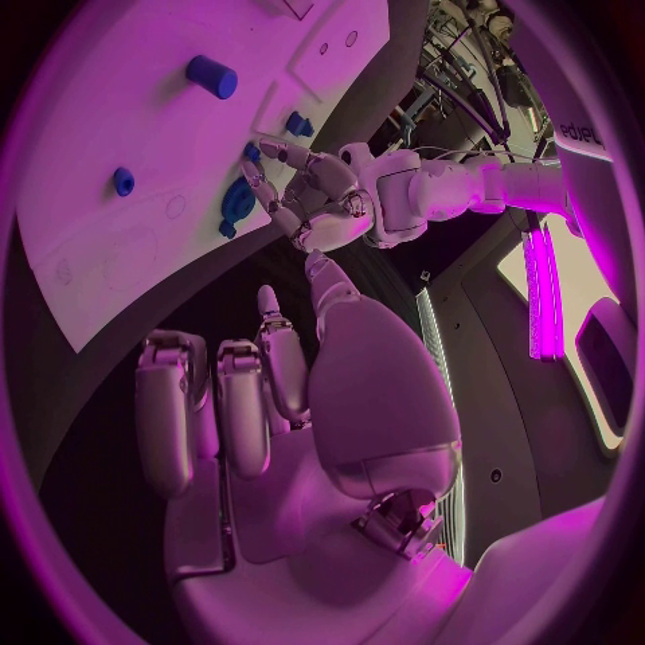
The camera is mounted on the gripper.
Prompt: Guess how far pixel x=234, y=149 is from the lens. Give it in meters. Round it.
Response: The camera is 0.15 m from pixel x=234, y=149.

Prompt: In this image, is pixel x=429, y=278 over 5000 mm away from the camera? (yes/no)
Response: no

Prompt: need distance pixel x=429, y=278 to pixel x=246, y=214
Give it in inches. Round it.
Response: Looks like 131 in.

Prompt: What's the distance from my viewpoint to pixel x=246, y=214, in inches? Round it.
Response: It's roughly 9 in from the lens.

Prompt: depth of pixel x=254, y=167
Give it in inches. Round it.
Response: About 7 in from the camera.

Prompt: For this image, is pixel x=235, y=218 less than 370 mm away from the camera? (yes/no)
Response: yes

